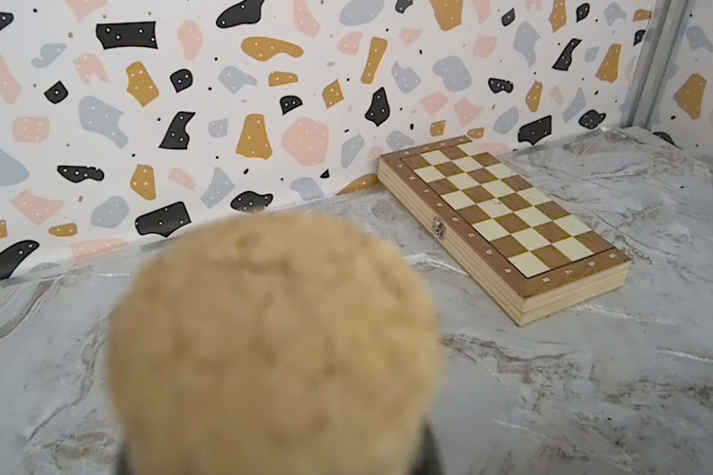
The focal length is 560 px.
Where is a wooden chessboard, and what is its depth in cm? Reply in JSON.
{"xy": [534, 255], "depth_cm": 51.2}
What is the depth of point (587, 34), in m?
0.72
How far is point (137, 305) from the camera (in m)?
0.06
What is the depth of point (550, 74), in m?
0.73
